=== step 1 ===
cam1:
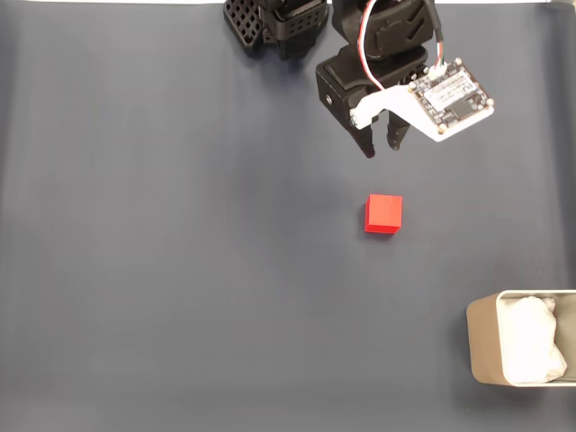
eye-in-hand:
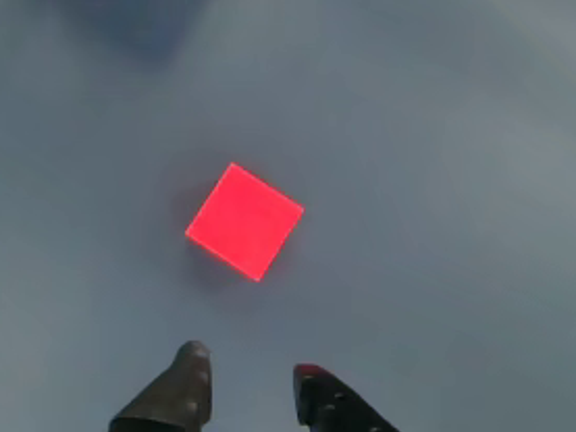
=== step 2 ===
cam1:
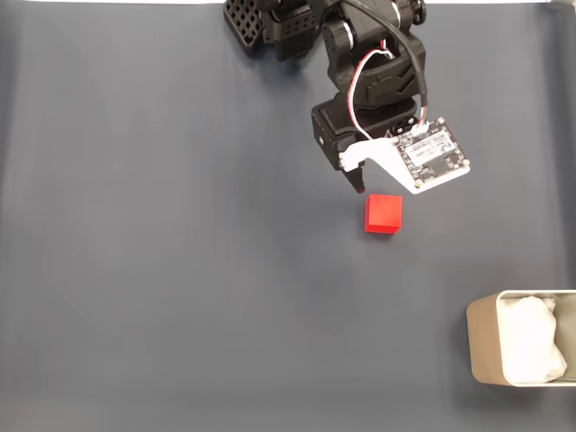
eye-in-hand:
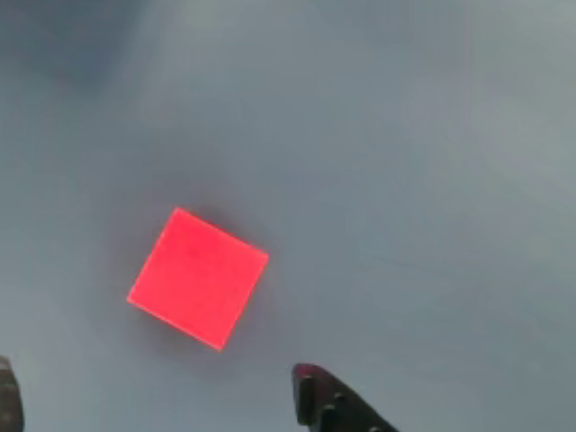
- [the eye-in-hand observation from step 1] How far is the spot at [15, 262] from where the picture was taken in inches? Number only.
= 8.1
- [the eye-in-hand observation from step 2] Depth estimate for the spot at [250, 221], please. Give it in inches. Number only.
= 8.1
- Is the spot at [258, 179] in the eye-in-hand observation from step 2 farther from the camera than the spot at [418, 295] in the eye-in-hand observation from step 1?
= no
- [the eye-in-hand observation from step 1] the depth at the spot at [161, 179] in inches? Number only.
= 8.8
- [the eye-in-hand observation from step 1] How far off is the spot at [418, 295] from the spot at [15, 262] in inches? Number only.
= 7.0
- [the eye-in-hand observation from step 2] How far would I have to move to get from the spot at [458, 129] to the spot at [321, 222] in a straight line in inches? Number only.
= 2.7
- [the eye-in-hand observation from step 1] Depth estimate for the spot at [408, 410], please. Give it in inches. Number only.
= 9.3
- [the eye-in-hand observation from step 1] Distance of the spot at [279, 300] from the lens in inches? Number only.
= 9.0
